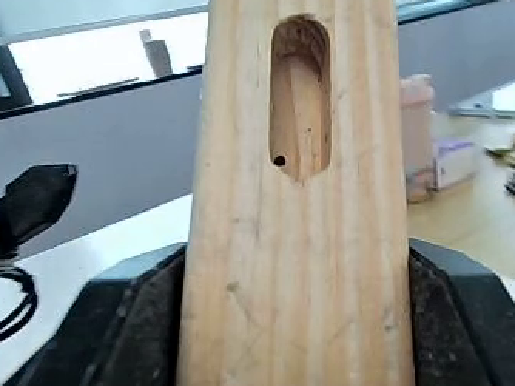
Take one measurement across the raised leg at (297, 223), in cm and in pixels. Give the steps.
Real span ~ 3.9 cm
Opposite edges: (190, 223), (406, 223)
Apparent span = 406 - 190 = 216 px
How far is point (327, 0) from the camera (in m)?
0.096
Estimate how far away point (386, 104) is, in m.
0.091
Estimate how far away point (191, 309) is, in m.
0.078
